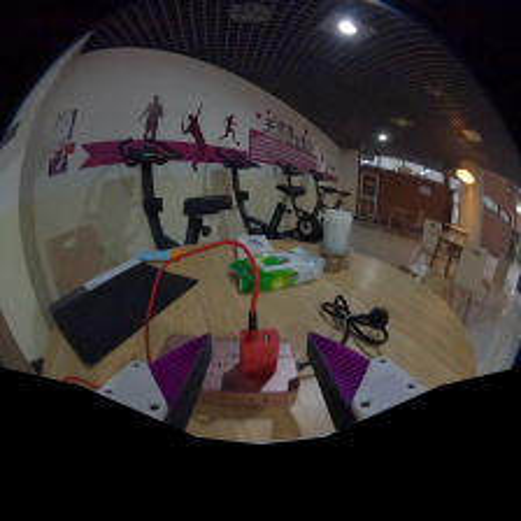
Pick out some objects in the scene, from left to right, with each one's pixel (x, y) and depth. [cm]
- black folder: [96, 317], 26.3 cm
- exercise bike: [147, 156], 112.2 cm
- pink power strip: [224, 382], 17.5 cm
- exercise bike: [231, 159], 193.9 cm
- red charger: [259, 350], 17.4 cm
- green wet wipes pack: [275, 270], 42.9 cm
- exercise bike: [310, 229], 320.1 cm
- white paper cup: [336, 224], 52.5 cm
- black power cord: [338, 310], 33.4 cm
- wooden chair: [419, 222], 483.8 cm
- wooden chair: [422, 273], 129.6 cm
- wooden chair: [431, 226], 220.8 cm

